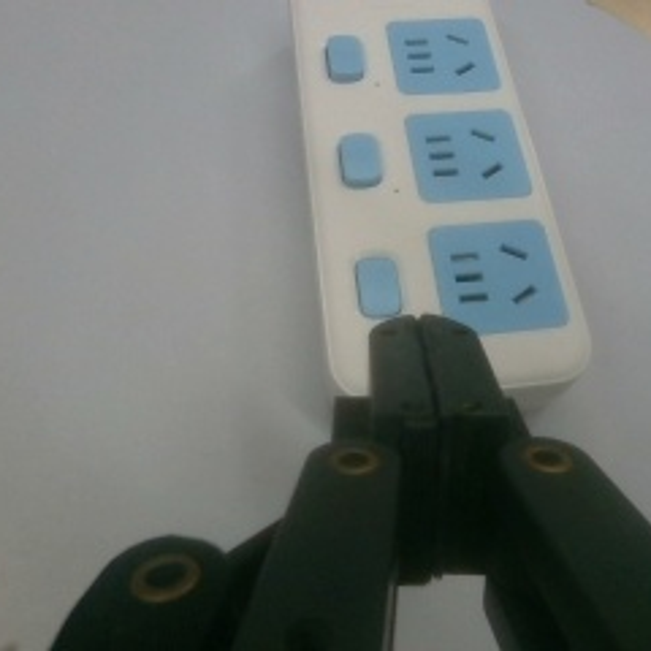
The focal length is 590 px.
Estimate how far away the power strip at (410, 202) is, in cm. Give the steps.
True size ≈ 7.0 cm
Edges: (312, 213), (544, 189)
Size in the image = √((544 − 312)² + (213 − 189)²) = 233 px
Distance from the camera = focal length × true size ÷ size in the image = 590 × 7.0 ÷ 233 = 17.7 cm
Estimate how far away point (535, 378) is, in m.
0.154
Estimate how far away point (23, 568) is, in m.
0.154
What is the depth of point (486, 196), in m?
0.176
